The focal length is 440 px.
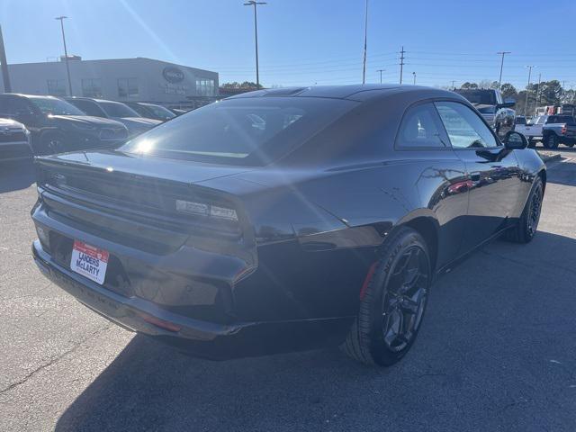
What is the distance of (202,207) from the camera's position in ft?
6.03

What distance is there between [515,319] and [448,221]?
928 mm

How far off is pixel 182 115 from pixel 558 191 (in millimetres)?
7832

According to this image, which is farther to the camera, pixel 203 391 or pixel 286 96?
pixel 286 96

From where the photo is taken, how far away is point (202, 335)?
5.87 feet

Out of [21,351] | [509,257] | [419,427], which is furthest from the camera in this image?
[509,257]

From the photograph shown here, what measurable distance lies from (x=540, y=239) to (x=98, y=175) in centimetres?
490

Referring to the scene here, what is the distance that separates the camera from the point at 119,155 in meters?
2.56

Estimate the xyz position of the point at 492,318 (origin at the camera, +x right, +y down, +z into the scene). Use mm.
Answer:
(1469, 733, 3176)

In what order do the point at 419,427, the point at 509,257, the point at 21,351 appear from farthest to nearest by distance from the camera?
1. the point at 509,257
2. the point at 21,351
3. the point at 419,427

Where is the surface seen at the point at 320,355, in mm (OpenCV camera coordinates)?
(195, 824, 2623)

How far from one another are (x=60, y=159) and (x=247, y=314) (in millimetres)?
1527

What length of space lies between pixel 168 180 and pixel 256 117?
1.05 m

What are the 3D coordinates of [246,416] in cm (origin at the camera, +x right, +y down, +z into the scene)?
(-20, 95, 211)

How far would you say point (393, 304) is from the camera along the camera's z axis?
2.49 m

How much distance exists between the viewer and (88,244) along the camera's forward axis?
215cm

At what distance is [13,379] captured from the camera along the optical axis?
233cm

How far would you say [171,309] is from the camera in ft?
6.13

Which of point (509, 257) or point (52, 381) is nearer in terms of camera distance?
point (52, 381)

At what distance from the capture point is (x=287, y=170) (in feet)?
6.81

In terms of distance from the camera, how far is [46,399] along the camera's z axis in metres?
2.19

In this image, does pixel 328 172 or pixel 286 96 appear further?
pixel 286 96

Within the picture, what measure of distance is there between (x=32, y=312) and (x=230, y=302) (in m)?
2.01
